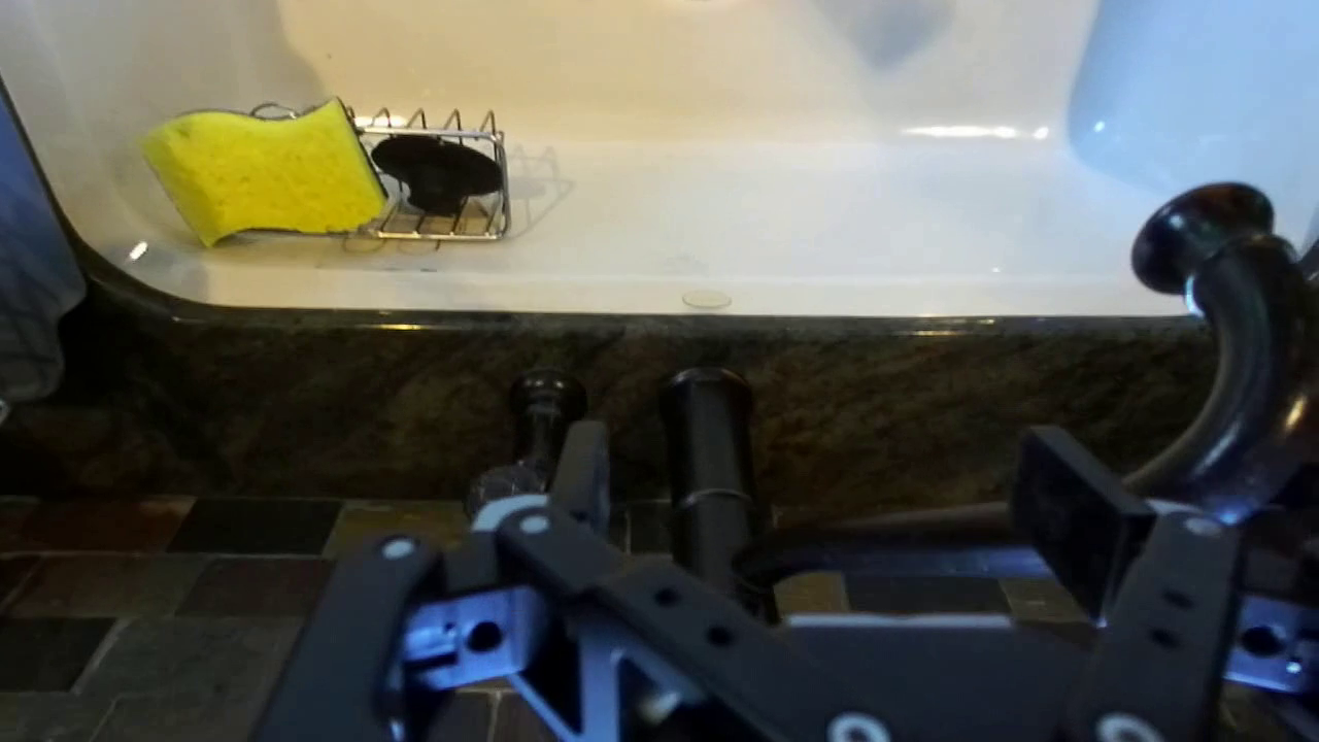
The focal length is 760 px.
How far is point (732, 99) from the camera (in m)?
0.594
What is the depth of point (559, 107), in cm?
59.3
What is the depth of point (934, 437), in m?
0.507
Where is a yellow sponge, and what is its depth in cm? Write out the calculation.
Position in the image: (259, 173)
Edge pixels: (162, 184), (367, 160)
Apparent size = √((367 - 162)² + (184 - 160)²) = 206 px
Physical size ≈ 11.9 cm
Distance = focal length · physical size / apparent size = 760 · 11.9 / 206 = 43.9 cm
